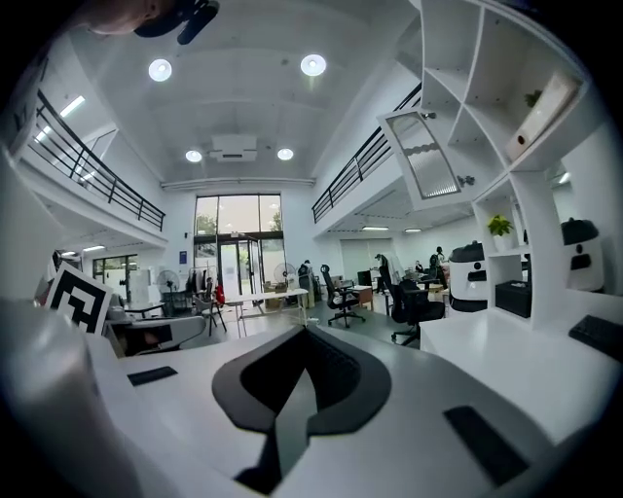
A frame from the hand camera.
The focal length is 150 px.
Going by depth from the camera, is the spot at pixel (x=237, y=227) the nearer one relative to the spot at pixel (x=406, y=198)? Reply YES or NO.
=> NO.
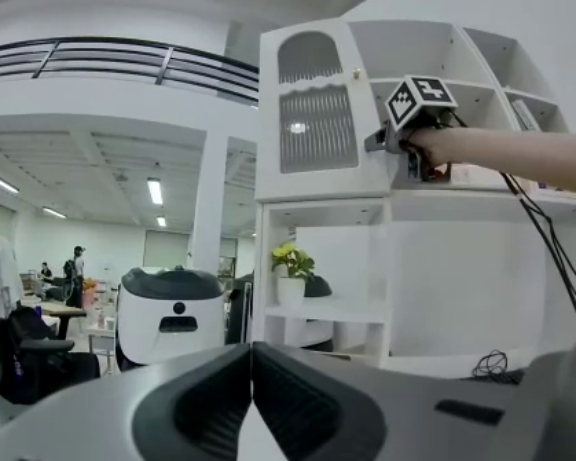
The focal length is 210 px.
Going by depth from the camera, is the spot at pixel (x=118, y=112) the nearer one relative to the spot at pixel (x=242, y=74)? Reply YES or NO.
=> YES.
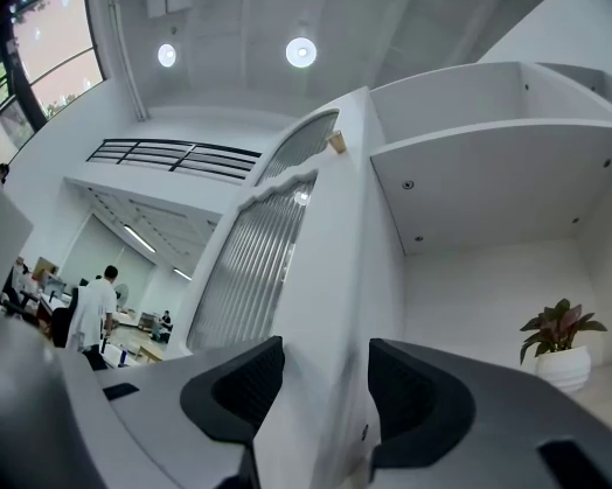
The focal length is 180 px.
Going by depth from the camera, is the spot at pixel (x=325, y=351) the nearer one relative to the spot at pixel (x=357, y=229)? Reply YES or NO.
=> YES.
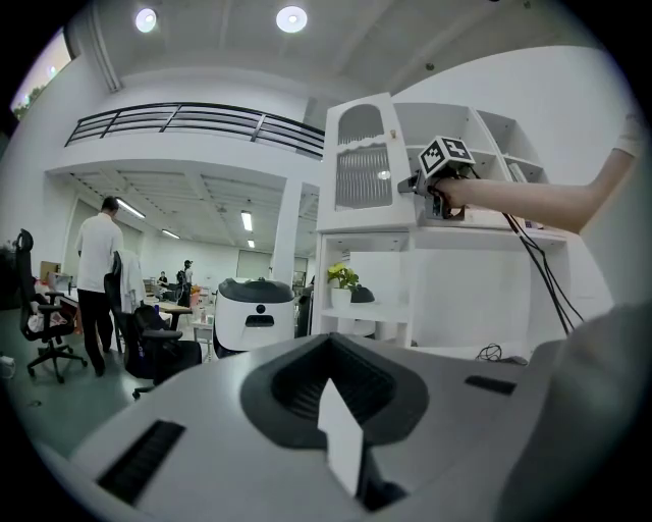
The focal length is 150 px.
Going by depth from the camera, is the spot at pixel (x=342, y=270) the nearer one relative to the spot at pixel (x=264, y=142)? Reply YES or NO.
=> YES.
